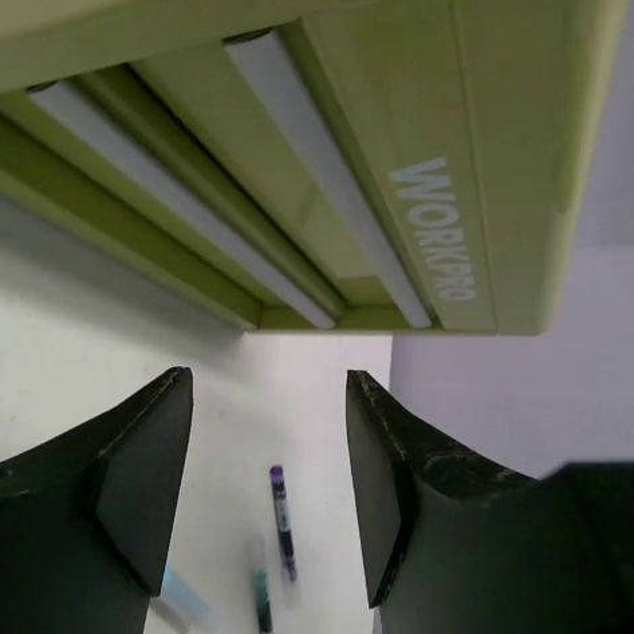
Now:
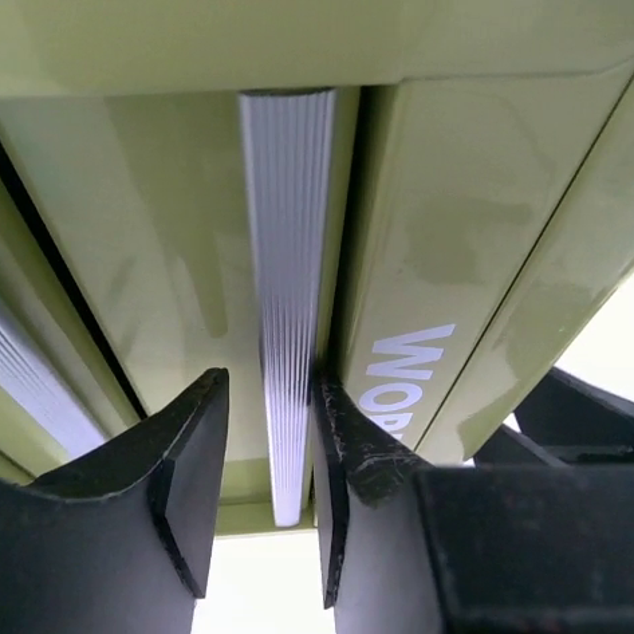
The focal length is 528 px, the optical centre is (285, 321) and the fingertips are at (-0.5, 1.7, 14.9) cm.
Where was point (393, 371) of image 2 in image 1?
[421, 195]
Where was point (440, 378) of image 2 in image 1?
[464, 200]
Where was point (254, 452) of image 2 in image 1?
[361, 271]
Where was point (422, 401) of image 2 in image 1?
[464, 219]
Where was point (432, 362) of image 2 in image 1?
[447, 187]
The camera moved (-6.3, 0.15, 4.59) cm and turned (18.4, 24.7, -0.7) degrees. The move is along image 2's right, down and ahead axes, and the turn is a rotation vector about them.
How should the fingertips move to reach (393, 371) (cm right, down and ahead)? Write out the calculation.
Same point in image 1: (421, 195)
Lens distortion: small
Without the rotation = (421, 195) rotated by (-18.4, -24.7, 0.7) degrees = (187, 370)
Disparity in x = 187 - 393 = -206 px
Pixels from centre = 187 - 285 = -98 px
Depth = (focal length * move right - pixels from centre * move ahead) / disparity = (528 * (-6.3) - (-98) * 4.59) / (-206) = (-3326.4 - (-449.82)) / (-206) = -2876.58 / (-206) = 14.0 cm
Right of the camera = (x - centre x) * depth / focal length = (393 - 285) * 14.0 / 528 = 2.9 cm
Down from the camera = (y - centre y) * depth / focal length = (371 - 321) * 14.0 / 528 = 1.3 cm
Offset = (right, down, depth) - fingertips = (2.9, 1.3, 14.0) - (-0.5, 1.7, 14.9) = (3.4, -0.4, -0.9) cm
Between the fingers? maybe
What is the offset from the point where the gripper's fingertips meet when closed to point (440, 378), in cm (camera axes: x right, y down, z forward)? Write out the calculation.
Same point in image 1: (464, 200)
Lens distortion: small
Without the rotation = (464, 200) rotated by (-18.4, -24.7, 0.7) degrees = (227, 377)
Disparity in x = 227 - 440 = -213 px
Pixels from centre = 227 - 285 = -58 px
Depth = (focal length * move right - pixels from centre * move ahead) / disparity = (528 * (-6.3) - (-58) * 4.59) / (-213) = (-3326.4 - (-266.22)) / (-213) = -3060.18 / (-213) = 14.4 cm
Right of the camera = (x - centre x) * depth / focal length = (440 - 285) * 14.4 / 528 = 4.2 cm
Down from the camera = (y - centre y) * depth / focal length = (378 - 321) * 14.4 / 528 = 1.6 cm
Offset = (right, down, depth) - fingertips = (4.2, 1.6, 14.4) - (-0.5, 1.7, 14.9) = (4.7, -0.1, -0.5) cm
Between the fingers? maybe
